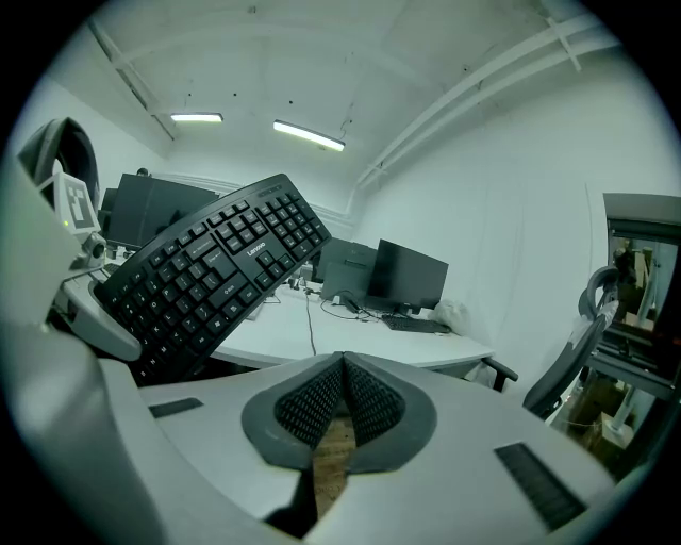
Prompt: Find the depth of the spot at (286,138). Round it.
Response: About 259cm

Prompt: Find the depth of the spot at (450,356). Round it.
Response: About 60cm

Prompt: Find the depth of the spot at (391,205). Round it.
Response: About 252cm

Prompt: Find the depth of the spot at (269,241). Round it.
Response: About 20cm

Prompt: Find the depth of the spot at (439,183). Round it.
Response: About 158cm

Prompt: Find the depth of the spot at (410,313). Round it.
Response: About 116cm

